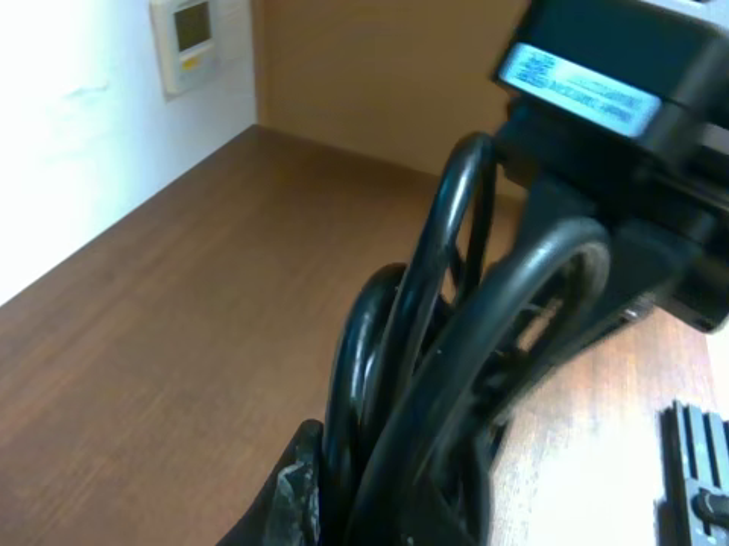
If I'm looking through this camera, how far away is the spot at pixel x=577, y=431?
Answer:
51.9 cm
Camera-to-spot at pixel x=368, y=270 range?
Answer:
67.3 cm
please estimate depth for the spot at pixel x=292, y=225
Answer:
73.2 cm
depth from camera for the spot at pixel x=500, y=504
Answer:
45.3 cm
